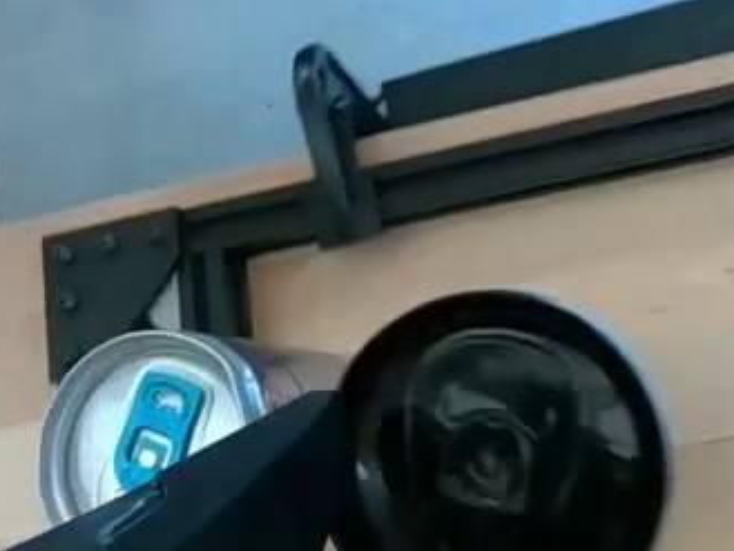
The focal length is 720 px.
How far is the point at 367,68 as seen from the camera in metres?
1.25

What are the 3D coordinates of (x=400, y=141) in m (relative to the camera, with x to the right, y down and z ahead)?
(0.013, -0.050, 0.275)

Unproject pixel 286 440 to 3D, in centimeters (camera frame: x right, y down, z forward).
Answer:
(-0.9, 2.0, 8.7)

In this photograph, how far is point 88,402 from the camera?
0.16 meters

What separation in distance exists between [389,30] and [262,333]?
1057 mm

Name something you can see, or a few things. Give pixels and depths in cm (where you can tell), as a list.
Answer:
- dark-topped can [498,465]
- silver-topped can [152,409]: 15.3 cm

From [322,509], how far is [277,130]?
122.6 cm

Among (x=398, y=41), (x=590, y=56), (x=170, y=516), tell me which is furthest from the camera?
(x=398, y=41)

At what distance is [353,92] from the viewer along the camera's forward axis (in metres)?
0.29

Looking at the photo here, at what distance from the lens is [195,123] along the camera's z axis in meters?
1.34

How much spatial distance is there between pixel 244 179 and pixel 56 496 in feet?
0.56

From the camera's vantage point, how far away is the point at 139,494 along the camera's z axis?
0.07 m

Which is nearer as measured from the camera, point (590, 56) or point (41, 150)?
point (590, 56)

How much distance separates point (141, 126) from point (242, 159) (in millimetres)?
220

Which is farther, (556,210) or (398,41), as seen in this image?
(398,41)

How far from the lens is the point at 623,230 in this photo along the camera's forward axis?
25.7 centimetres

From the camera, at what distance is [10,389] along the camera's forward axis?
32.9 centimetres

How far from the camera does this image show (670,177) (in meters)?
0.26
